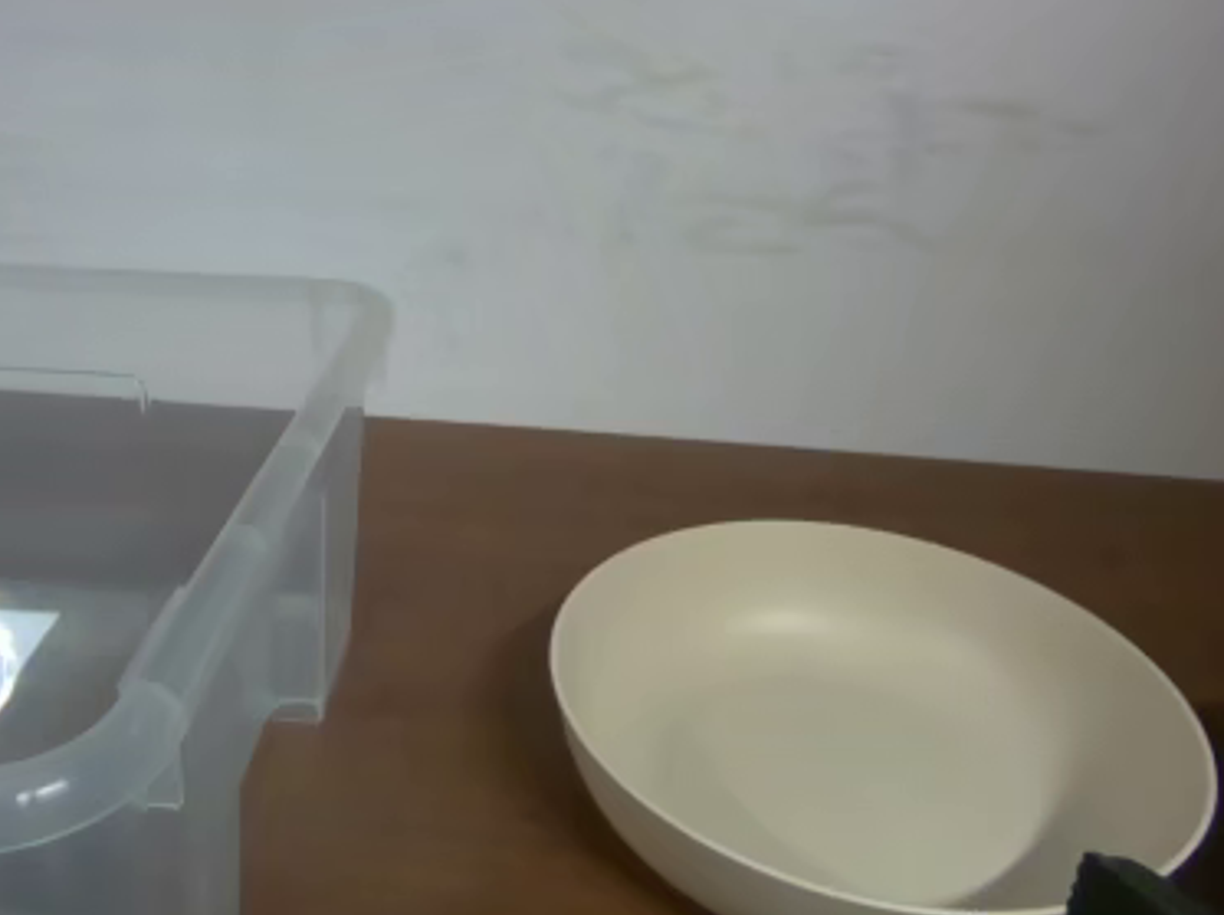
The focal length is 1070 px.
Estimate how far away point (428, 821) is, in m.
0.34
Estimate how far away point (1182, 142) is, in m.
0.53
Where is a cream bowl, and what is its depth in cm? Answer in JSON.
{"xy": [877, 732], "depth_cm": 38.8}
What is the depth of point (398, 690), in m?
0.40
